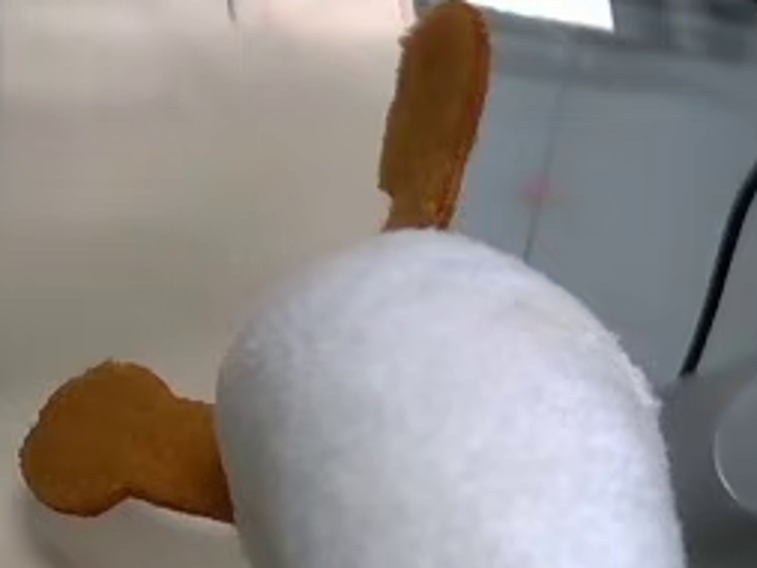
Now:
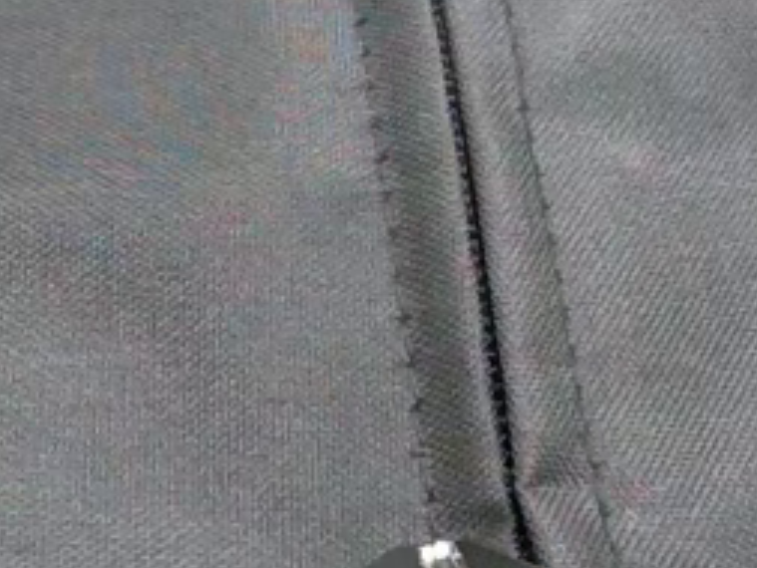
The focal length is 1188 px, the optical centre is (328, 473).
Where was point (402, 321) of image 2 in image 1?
out of view
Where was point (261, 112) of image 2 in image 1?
out of view
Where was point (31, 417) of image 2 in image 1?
out of view
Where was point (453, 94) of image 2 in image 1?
out of view
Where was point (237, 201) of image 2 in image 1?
out of view
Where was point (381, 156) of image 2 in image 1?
out of view
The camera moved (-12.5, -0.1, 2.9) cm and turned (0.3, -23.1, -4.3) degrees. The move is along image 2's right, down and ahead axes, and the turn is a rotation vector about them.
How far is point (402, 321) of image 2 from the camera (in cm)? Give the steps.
Match in image 1: out of view, so can't triangulate
Depth ≈ 11.4 cm
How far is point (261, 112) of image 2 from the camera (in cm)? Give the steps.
Match in image 1: out of view, so can't triangulate
Depth ≈ 12.9 cm
